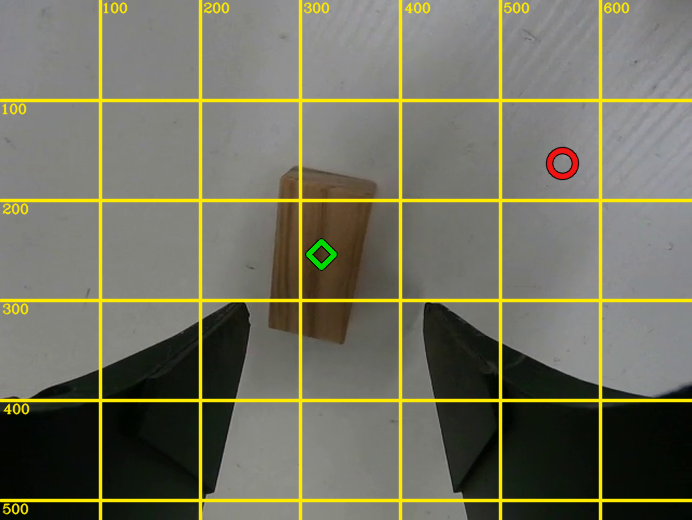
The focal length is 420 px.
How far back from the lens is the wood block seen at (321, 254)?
Approximately 0.142 metres

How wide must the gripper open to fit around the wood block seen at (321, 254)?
Approximately 0.030 metres

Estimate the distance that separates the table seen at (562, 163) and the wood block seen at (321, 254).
Approximately 0.080 metres

